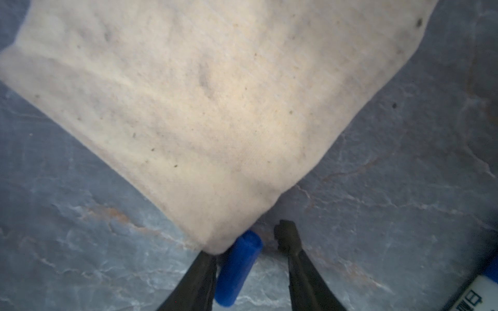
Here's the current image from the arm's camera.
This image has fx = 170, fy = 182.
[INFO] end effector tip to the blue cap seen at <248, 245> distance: 0.8 centimetres
